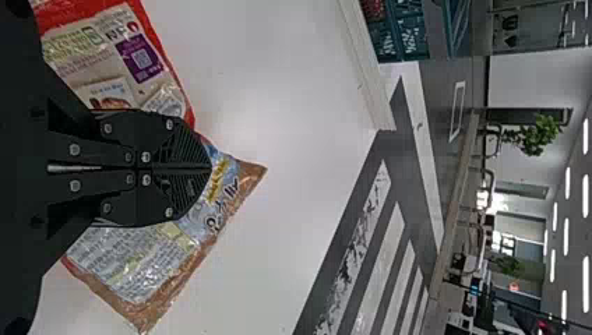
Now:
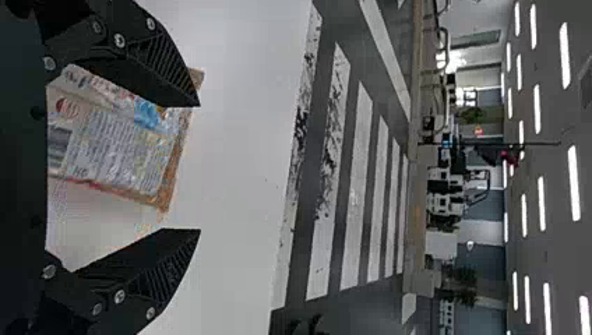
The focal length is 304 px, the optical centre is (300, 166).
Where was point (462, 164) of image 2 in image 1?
[490, 319]
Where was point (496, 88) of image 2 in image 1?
[538, 244]
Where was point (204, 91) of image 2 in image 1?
[233, 221]
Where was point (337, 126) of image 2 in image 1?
[362, 240]
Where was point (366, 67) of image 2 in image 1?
[407, 189]
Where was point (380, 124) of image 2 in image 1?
[407, 249]
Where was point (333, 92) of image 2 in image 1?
[367, 206]
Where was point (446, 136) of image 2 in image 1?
[475, 281]
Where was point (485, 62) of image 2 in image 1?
[528, 213]
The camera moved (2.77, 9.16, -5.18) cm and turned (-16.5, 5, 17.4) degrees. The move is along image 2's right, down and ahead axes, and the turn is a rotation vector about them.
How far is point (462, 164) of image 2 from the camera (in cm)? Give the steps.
In image 1: (490, 319)
Lens distortion: small
Without the rotation = (490, 319) rotated by (16.5, -5, -17.4) degrees = (464, 166)
Disparity in x = 464 - 462 = 2 px, too small to triangulate
Depth by eye ≈ 906.6 cm
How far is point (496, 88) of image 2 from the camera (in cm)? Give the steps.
In image 1: (538, 244)
Lens distortion: small
Without the rotation = (538, 244) rotated by (16.5, -5, -17.4) degrees = (497, 88)
Disparity in x = 497 - 496 = 1 px, too small to triangulate
Depth by eye ≈ 1249.0 cm
